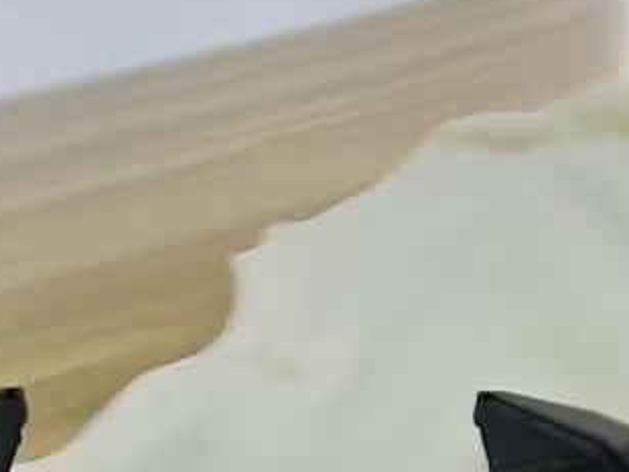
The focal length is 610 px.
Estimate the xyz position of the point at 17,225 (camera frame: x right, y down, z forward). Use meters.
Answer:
(-0.153, -0.006, 0.306)

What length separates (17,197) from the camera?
1.117ft

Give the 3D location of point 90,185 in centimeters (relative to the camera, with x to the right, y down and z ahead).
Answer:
(-12.7, -2.9, 34.4)

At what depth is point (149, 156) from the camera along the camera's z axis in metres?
0.374

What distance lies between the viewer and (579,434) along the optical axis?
0.244 ft

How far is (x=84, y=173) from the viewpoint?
14.23 inches

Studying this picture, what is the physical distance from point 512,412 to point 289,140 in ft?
0.966

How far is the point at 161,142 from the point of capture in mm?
394

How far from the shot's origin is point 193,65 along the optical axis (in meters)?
0.540

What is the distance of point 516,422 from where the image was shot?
90mm

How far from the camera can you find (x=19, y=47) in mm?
514

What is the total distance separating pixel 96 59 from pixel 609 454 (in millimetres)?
549

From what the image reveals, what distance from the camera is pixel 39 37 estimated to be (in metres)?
0.518

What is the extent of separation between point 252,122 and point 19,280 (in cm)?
19.6

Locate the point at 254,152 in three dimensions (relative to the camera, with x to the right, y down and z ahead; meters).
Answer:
(-0.035, -0.047, 0.361)

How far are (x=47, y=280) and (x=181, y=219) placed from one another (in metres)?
0.070
